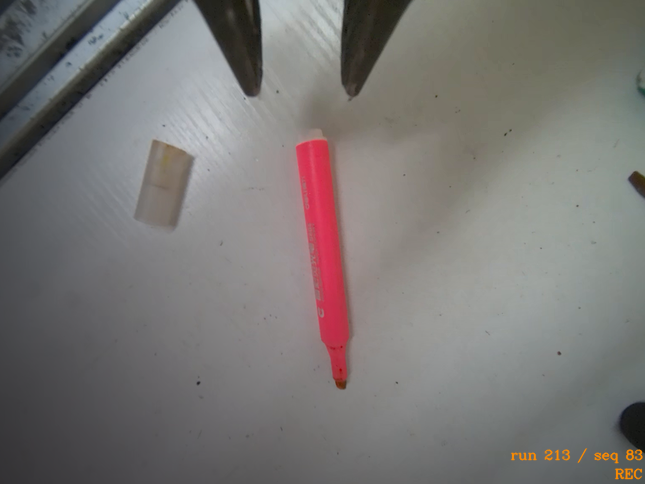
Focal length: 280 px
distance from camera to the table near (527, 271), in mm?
159
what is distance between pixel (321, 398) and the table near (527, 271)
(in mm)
126
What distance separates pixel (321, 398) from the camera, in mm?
154
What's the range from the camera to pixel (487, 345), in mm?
161
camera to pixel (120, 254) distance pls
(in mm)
133
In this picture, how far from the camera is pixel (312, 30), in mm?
133
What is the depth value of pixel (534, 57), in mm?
147
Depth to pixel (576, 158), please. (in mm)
155
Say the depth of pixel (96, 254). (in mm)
132
